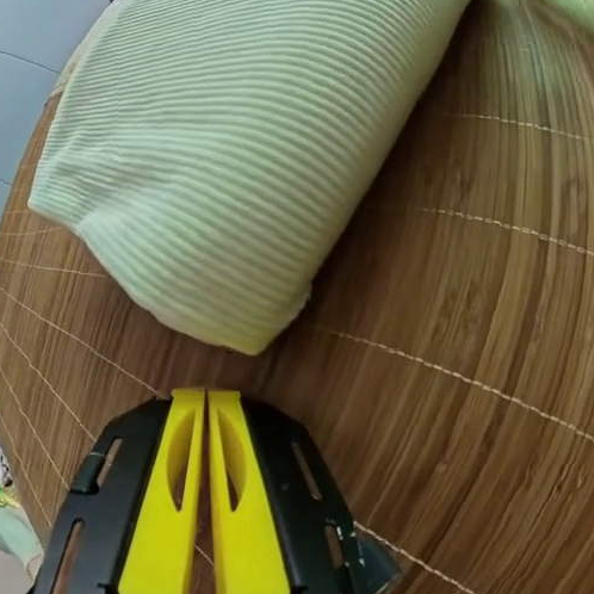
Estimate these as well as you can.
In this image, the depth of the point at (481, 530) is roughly 16 cm.
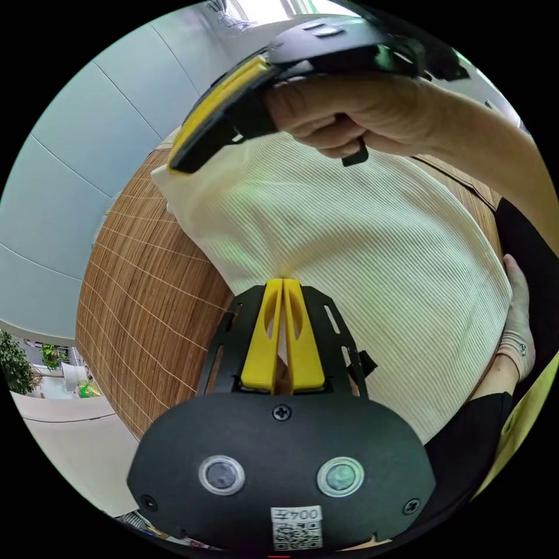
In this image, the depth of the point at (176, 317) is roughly 32 cm.
